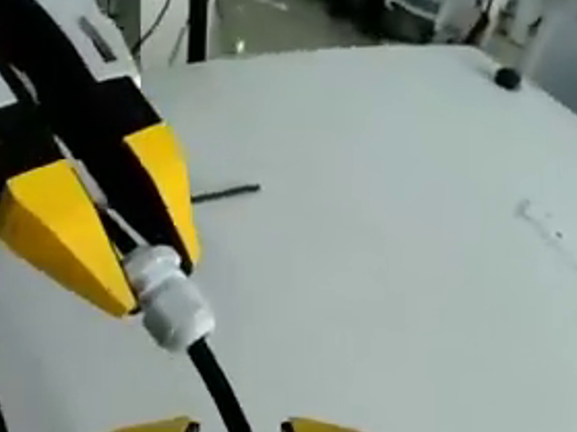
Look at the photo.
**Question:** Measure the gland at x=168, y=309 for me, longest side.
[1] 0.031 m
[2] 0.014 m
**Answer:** 1

